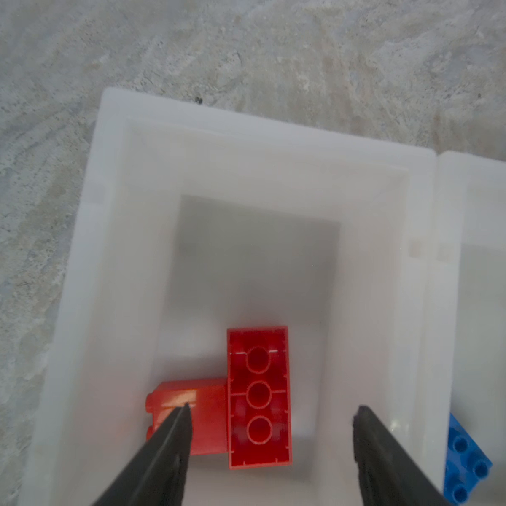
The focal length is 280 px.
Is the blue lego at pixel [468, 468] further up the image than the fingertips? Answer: no
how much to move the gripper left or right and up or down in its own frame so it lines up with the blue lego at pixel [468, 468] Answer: 10.2 centimetres to the right; 7.2 centimetres down
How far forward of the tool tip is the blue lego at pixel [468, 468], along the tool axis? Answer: roughly 2.3 centimetres
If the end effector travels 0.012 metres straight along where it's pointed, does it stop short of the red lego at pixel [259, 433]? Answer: yes
